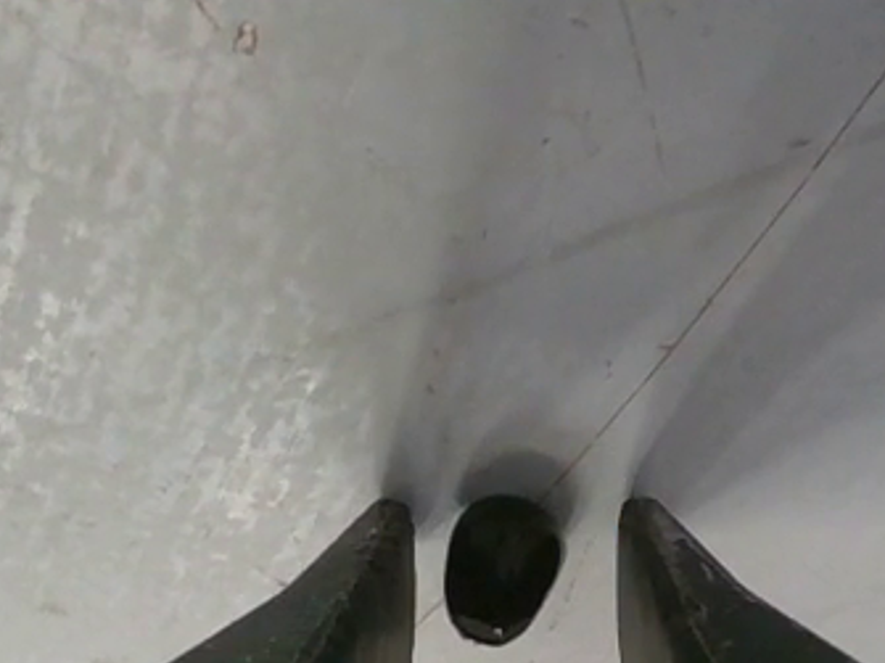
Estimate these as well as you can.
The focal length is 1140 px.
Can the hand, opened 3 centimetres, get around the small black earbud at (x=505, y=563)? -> yes
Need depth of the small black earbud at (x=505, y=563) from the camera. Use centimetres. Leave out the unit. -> 14.3
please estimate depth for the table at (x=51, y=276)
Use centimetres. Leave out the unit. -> 11.9
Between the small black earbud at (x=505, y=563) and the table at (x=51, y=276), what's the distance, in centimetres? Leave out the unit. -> 6.3
